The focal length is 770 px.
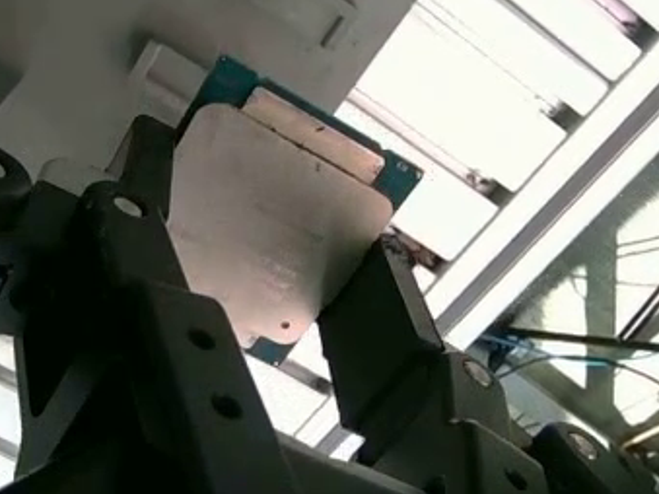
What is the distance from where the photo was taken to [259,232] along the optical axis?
0.148 metres

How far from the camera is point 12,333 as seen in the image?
10.7 cm

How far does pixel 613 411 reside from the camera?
1484mm

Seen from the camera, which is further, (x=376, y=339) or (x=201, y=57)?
(x=201, y=57)

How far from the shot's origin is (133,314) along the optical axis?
8.8 centimetres

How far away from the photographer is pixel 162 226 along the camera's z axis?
0.111 m

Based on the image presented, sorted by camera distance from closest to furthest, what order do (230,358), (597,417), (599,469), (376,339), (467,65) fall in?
1. (230,358)
2. (599,469)
3. (376,339)
4. (467,65)
5. (597,417)

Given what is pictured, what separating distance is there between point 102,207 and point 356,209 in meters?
0.056

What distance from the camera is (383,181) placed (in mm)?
149

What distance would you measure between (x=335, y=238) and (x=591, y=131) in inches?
8.19

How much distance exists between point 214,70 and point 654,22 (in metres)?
0.232

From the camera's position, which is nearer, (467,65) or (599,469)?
(599,469)

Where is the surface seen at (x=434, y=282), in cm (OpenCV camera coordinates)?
(4.5, 1.6, 35.3)

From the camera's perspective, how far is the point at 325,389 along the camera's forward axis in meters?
0.373

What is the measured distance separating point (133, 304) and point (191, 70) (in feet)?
0.656

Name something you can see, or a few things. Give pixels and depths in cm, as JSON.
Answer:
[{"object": "cpu", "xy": [265, 228], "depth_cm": 14.8}]

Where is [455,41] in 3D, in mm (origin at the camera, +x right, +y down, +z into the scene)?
(47, -78, 303)

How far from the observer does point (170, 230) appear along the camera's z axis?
5.69 inches
